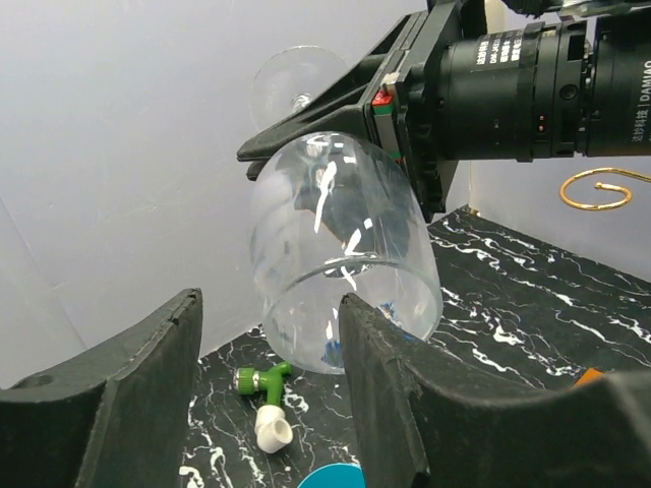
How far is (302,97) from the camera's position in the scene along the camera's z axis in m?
0.263

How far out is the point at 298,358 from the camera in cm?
15.4

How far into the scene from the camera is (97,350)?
3.48 inches

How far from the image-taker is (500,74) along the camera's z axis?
19.0cm

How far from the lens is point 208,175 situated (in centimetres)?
62.3

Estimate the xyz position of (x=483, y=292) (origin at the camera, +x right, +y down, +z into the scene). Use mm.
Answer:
(257, 80, 754)

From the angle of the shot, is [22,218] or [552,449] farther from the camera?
[22,218]

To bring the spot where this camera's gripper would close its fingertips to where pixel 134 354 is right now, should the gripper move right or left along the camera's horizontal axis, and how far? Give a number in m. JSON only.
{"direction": "left", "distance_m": 0.019}

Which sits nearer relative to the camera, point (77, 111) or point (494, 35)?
point (494, 35)

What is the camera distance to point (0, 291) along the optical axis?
1.673 feet

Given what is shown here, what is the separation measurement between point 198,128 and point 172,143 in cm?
4.3

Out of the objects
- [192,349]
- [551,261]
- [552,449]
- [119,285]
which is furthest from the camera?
[551,261]

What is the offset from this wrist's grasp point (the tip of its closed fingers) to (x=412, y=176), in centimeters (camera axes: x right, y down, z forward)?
(5.8, -5.0, 5.6)

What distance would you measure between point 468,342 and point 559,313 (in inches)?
5.74

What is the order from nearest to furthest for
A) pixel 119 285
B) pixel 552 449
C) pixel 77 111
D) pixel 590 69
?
1. pixel 552 449
2. pixel 590 69
3. pixel 77 111
4. pixel 119 285

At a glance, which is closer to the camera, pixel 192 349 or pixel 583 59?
pixel 192 349

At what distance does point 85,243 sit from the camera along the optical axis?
1.814 ft

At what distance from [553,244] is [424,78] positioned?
74.4 cm

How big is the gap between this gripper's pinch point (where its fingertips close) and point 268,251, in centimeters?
1.9

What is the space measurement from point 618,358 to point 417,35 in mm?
575

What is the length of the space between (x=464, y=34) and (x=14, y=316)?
0.596 metres

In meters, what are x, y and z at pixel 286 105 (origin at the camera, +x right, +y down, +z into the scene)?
(-0.024, -0.084, 0.267)

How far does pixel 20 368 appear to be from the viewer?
21.98 inches

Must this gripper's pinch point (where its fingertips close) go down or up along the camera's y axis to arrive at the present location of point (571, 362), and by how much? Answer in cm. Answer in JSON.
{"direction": "down", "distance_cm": 13.8}

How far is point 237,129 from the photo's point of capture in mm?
625

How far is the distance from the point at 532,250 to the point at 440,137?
69.2 centimetres

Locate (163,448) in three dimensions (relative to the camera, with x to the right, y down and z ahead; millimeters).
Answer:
(-36, 45, 92)
